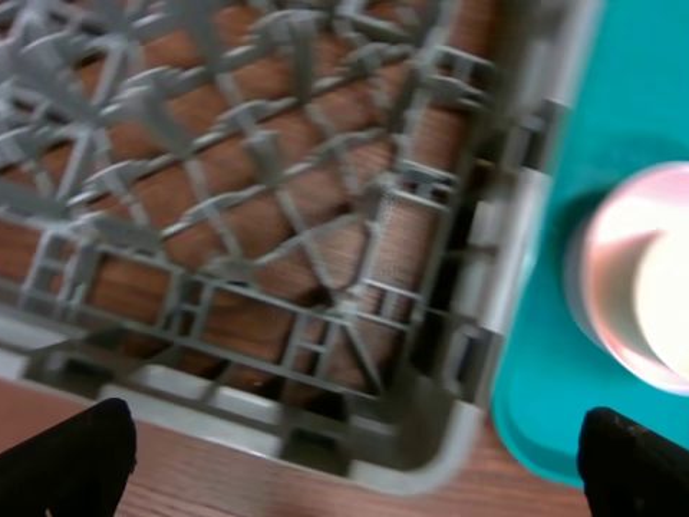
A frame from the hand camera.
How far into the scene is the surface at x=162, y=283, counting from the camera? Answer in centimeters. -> Depth: 26.9 centimeters.
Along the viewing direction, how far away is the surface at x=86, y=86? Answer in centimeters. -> I'd say 26.8 centimeters.
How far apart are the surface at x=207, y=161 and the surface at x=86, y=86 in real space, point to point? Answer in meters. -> Approximately 0.079 meters.
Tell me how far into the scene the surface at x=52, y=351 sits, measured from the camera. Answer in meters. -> It's roughly 0.181 meters from the lens.
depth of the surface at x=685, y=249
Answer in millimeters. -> Maybe 196 millimeters.
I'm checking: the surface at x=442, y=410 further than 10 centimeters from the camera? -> Yes
